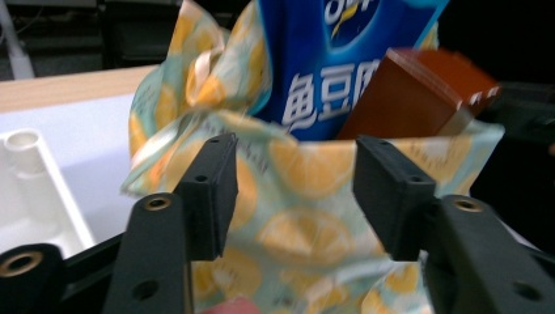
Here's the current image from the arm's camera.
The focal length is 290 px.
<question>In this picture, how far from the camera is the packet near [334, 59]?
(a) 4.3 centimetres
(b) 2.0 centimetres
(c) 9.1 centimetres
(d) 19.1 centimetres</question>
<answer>(d)</answer>
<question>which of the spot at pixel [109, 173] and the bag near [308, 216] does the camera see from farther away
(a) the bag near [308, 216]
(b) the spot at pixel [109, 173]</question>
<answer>(b)</answer>
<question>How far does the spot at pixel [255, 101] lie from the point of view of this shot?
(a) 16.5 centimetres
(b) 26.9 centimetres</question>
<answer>(a)</answer>
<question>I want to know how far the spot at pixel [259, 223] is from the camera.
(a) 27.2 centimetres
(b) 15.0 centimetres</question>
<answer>(b)</answer>
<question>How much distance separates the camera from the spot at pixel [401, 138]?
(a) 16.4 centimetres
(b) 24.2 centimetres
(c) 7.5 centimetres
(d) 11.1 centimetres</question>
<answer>(a)</answer>
